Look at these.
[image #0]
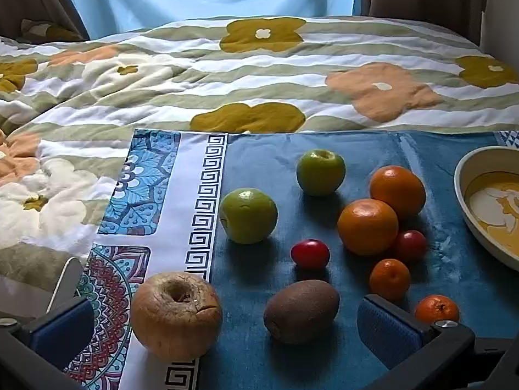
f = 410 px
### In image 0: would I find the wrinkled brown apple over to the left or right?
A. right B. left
B.

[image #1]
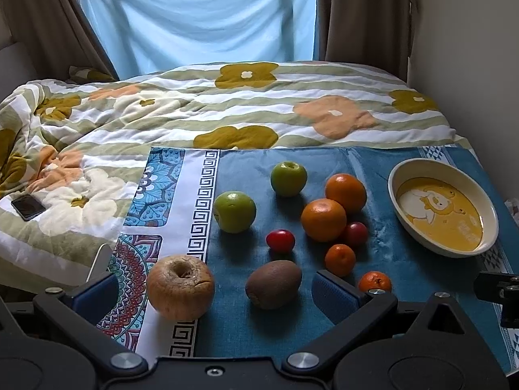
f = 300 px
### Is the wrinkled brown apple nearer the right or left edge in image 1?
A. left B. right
A.

